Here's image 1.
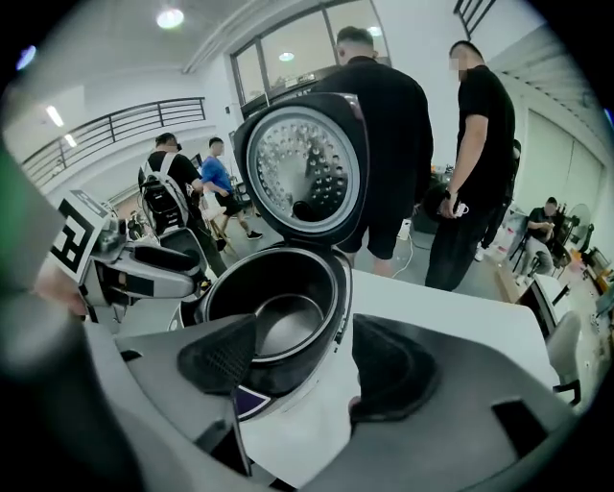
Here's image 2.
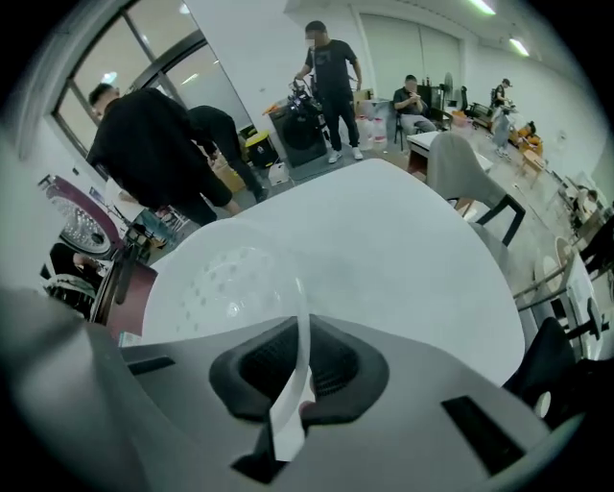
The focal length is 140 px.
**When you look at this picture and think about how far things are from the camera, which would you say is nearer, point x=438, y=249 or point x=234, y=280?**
Point x=234, y=280.

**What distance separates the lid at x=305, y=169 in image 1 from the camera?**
23.4 centimetres.

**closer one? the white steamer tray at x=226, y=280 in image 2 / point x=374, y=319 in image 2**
The white steamer tray at x=226, y=280 in image 2.

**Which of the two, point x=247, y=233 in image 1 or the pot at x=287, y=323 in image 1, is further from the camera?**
Point x=247, y=233 in image 1.

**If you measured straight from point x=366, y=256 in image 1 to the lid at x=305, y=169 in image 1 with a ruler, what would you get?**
156.7 centimetres.

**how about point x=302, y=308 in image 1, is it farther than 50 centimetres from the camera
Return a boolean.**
False

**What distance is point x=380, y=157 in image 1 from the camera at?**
46.4 centimetres.

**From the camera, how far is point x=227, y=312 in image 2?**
14.6 centimetres.

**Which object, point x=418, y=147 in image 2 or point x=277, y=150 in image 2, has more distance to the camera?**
Point x=277, y=150 in image 2.

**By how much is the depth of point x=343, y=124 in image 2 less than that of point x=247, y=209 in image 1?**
194.1 centimetres.

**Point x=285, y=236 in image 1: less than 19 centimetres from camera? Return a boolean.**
False

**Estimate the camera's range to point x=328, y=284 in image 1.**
25.5 centimetres.

